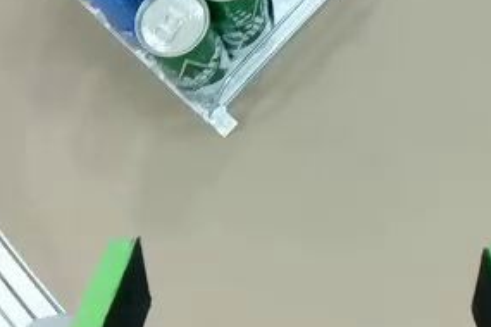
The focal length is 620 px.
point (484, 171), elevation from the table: 0.0 cm
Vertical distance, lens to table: 53.5 cm
